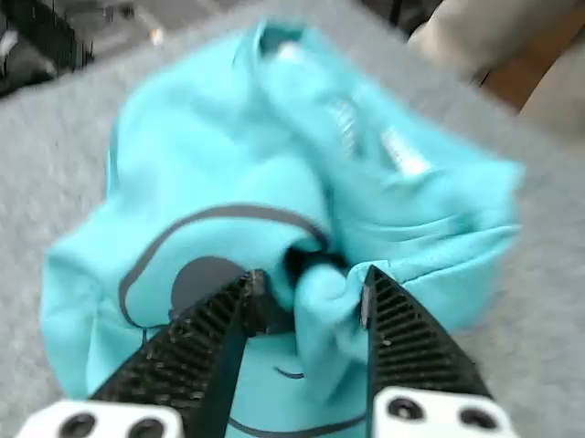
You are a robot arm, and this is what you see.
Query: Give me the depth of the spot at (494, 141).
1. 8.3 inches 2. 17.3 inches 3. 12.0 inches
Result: 3
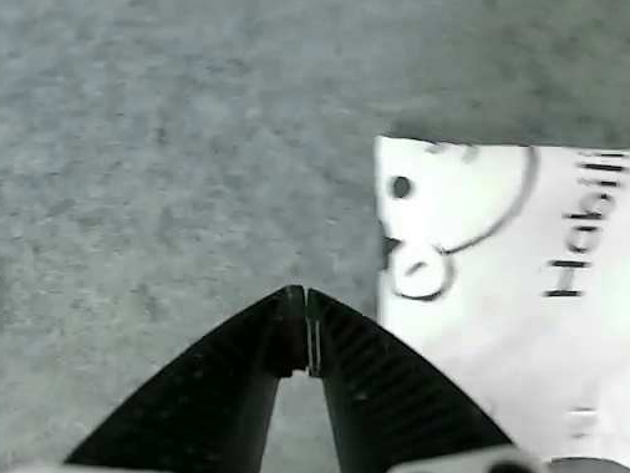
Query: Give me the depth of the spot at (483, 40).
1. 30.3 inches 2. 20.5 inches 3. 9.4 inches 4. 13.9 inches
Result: 3
